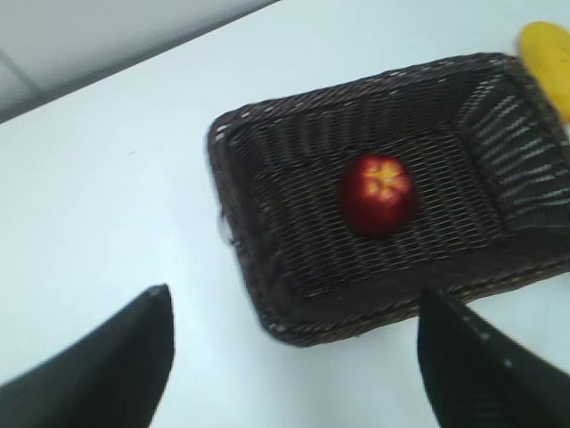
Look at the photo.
Q: If I flick the apple located at (x=378, y=193) sideways toward whichever left-or-right border of the image is farthest, does it go right or left?
A: Left.
Q: In a horizontally flipped, selfie-style version of this photo, is the apple located at (x=378, y=193) on the left or right?
A: Left.
